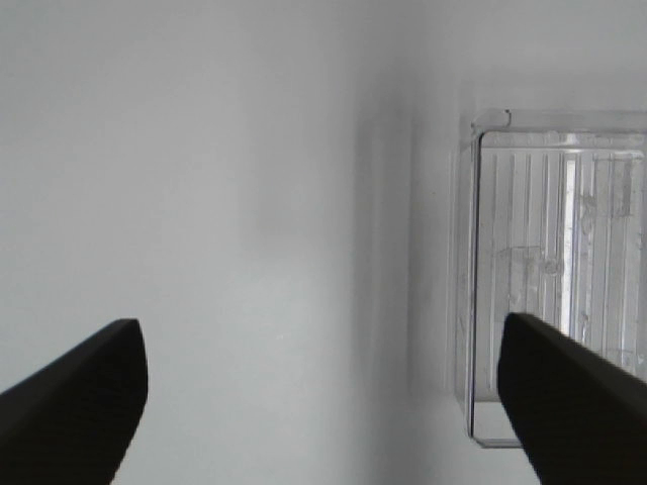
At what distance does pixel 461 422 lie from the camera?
0.34m

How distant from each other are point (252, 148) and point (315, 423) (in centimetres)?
19.2

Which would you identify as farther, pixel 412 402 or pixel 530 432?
pixel 412 402

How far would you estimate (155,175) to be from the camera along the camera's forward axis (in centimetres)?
33.3

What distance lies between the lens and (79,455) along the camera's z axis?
0.09 m

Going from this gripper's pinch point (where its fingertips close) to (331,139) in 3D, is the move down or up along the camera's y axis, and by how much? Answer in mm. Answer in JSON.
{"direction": "up", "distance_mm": 85}

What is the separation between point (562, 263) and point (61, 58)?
14.11 inches

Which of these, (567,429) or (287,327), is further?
(287,327)

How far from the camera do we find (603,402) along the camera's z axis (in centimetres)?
8.2

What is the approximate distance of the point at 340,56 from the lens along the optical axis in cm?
33.1

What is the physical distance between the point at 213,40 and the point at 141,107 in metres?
0.07

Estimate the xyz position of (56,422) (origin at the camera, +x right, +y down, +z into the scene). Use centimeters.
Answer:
(-4.4, 3.3, 8.3)

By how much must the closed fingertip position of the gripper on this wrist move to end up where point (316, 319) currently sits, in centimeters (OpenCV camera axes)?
(-0.3, 3.6, 21.7)

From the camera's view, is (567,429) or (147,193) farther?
(147,193)

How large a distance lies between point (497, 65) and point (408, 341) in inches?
7.62

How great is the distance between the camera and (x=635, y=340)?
1.116 ft

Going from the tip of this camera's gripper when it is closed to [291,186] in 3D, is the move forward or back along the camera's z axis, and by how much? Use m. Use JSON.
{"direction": "forward", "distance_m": 0.213}

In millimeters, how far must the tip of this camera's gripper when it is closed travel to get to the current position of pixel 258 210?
221

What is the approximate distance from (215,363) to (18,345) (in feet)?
0.43

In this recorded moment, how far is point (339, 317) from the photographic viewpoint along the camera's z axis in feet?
1.11

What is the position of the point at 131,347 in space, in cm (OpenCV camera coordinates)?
(-4.2, 2.8, 11.2)

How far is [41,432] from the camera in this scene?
0.257 feet

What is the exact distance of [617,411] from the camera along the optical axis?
3.10 inches

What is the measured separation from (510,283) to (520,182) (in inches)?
2.69

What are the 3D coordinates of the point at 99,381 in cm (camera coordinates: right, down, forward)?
(-4.3, 3.1, 9.7)
